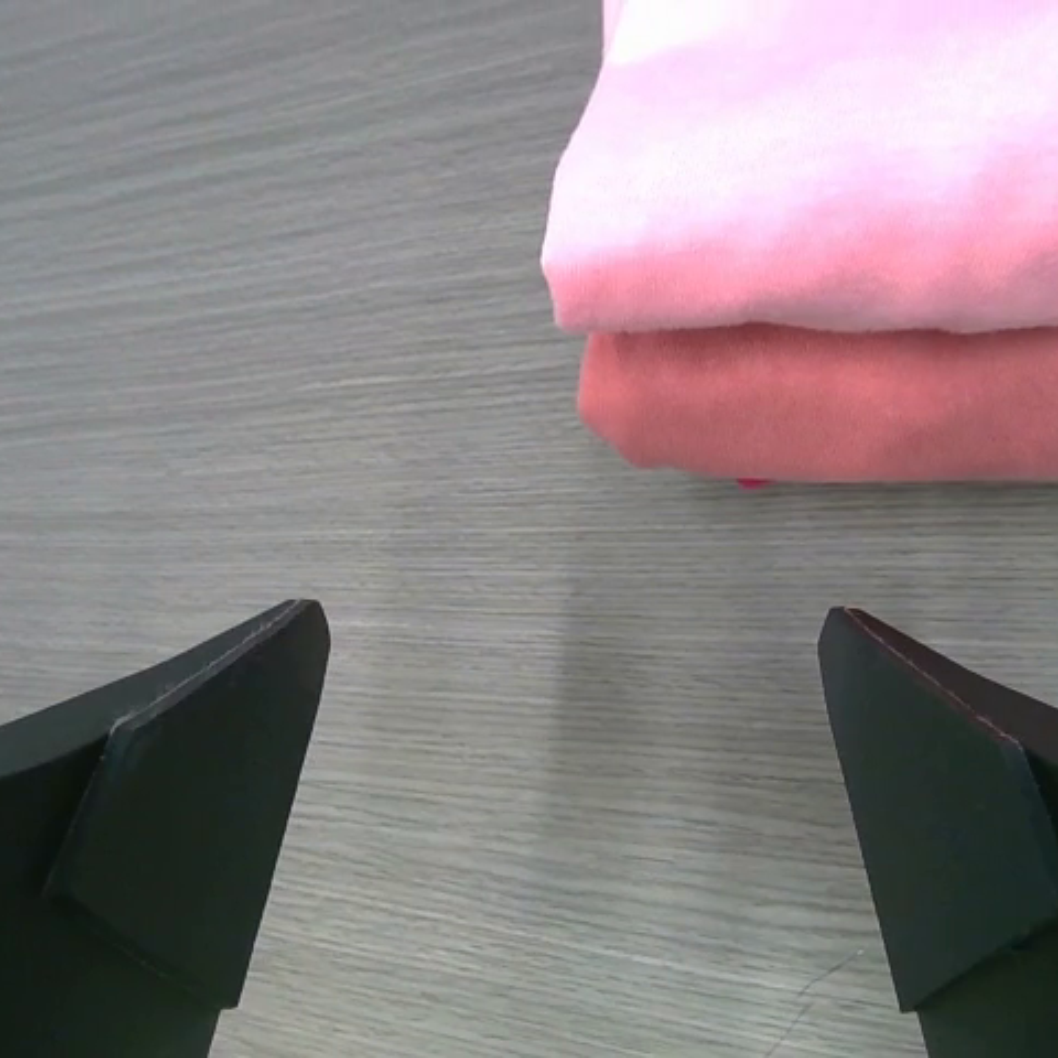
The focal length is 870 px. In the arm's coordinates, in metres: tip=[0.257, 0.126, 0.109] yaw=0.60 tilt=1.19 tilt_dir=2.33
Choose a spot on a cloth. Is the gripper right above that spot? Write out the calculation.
Cloth: at (807, 164)
Spot straight below the gripper: (698, 685)
Gap right in the picture: about 0.048 m
Gap up in the picture: about 0.063 m
Picture right, in the arm's axes = (cos(yaw), sin(yaw)) = (cos(0.60), sin(0.60)) = (0.825, 0.565)
Picture up, in the arm's axes = (-sin(yaw), cos(yaw)) = (-0.565, 0.825)
Move = gap right * picture right + gap up * picture up = 0.048 * (0.825, 0.565) + 0.063 * (-0.565, 0.825) = (0.004, 0.079) m
Target = tip + move = (0.257, 0.126) + (0.004, 0.079) = (0.261, 0.205) m
Distance to move = sqrt(0.004^2 + 0.079^2) = 0.079 m
Lined up (within 0.02 m)? 0.079 >= 0.02, so no
